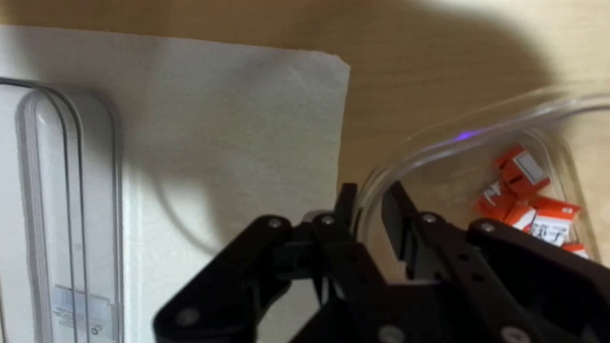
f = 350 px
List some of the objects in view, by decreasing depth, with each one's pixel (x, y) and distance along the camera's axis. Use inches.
- white paper sheet: [218, 137], 9.2 in
- orange wrapped candy: [495, 202], 8.1 in
- orange wrapped candy: [523, 176], 7.7 in
- orange wrapped candy: [521, 216], 7.7 in
- orange wrapped candy: [552, 223], 7.6 in

